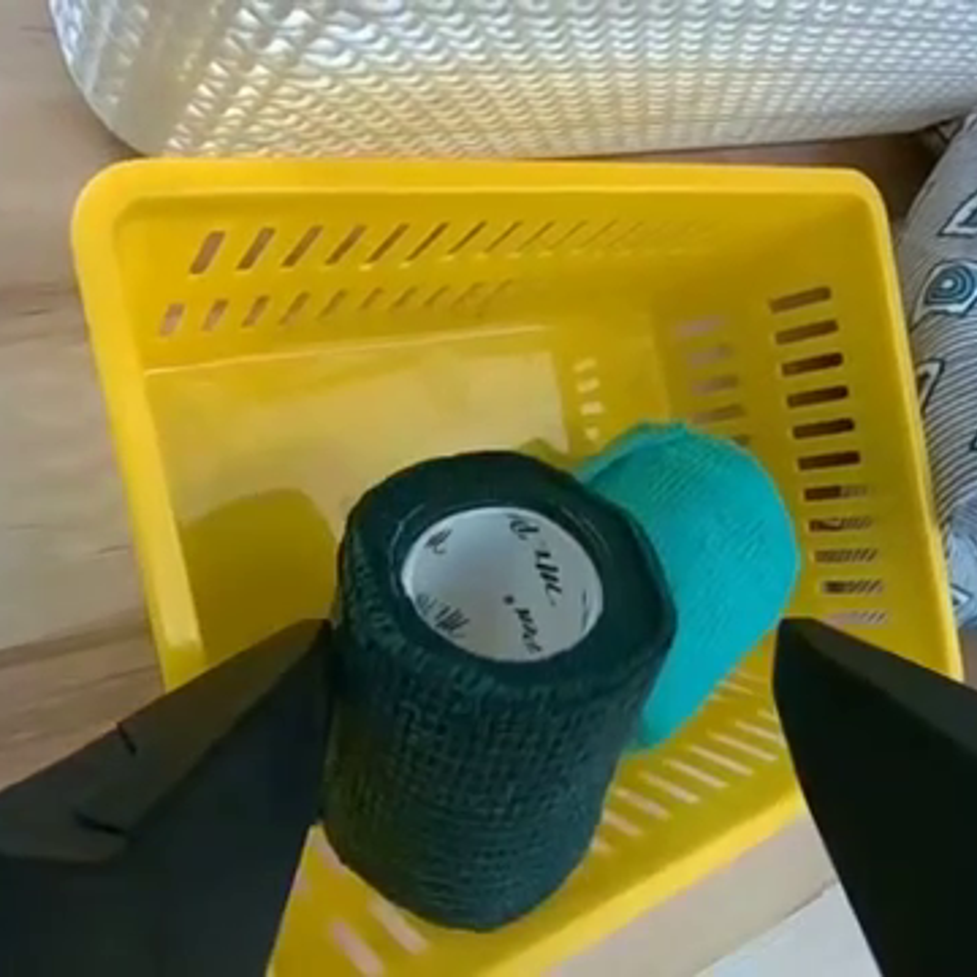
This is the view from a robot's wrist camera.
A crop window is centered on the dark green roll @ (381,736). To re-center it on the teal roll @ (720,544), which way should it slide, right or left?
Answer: right
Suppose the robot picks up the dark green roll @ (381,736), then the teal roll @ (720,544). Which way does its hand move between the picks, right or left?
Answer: right
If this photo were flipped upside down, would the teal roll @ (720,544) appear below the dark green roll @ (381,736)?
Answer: yes
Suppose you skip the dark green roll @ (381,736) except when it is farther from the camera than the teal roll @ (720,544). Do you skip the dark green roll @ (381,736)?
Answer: yes
